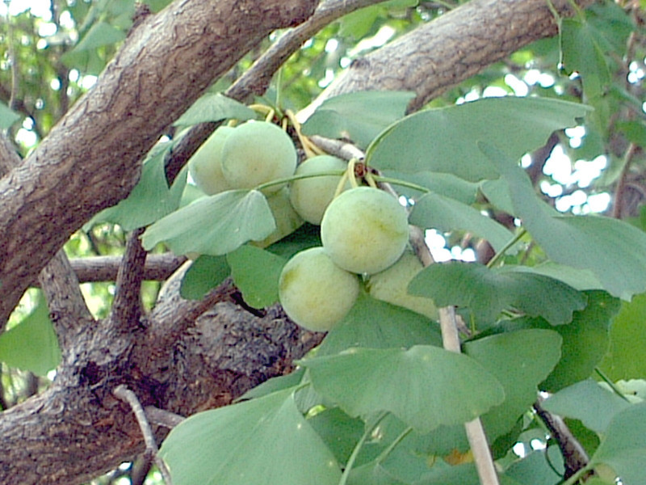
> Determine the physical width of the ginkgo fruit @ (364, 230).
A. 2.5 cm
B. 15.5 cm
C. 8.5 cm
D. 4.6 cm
A.
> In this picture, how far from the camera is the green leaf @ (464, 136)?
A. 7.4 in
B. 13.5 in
B.
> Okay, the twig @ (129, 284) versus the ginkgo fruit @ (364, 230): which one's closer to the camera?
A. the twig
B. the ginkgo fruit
B.
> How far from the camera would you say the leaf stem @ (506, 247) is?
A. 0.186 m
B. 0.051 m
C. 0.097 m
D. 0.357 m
D.
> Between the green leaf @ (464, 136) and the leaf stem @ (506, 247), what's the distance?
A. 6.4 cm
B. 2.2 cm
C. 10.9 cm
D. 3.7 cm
D.
